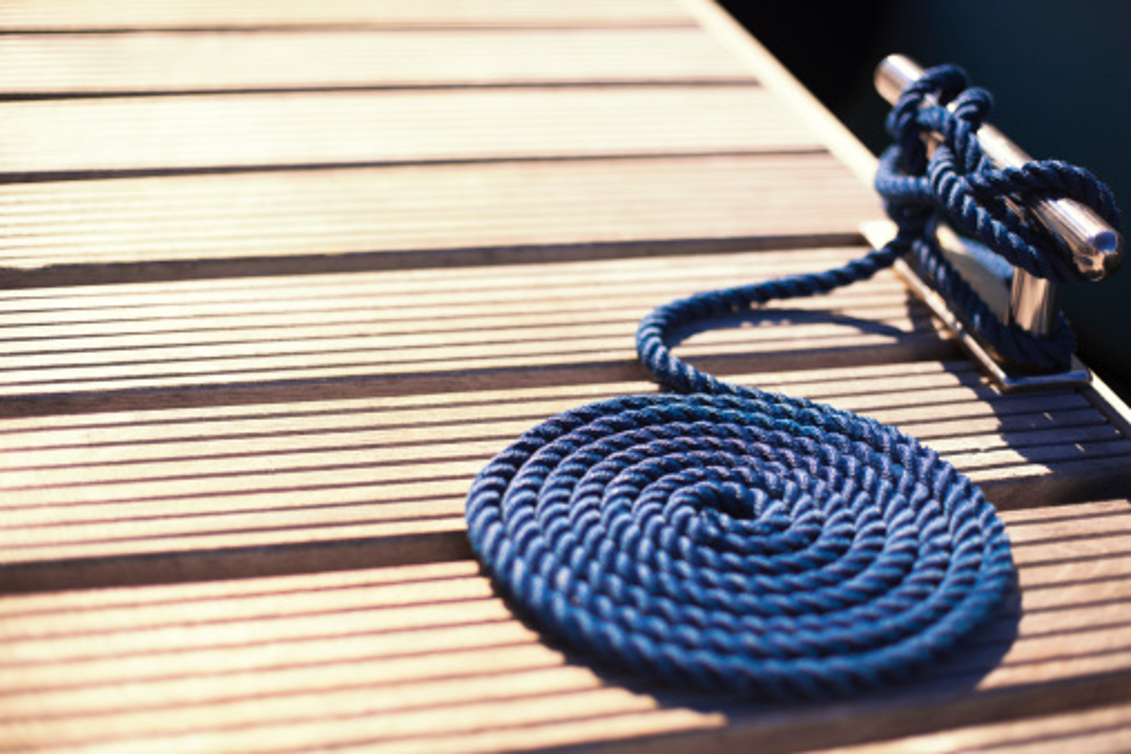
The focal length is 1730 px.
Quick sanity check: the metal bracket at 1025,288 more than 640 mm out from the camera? Yes
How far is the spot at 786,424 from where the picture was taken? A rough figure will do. It's 855 mm away.
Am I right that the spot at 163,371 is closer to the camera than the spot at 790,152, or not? Yes
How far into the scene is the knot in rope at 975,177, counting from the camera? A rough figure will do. About 890 mm.
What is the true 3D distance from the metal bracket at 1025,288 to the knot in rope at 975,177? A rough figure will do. I'd say 67 mm.
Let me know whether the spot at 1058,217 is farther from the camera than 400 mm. Yes
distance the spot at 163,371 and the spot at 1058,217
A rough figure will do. Looks like 461 mm.
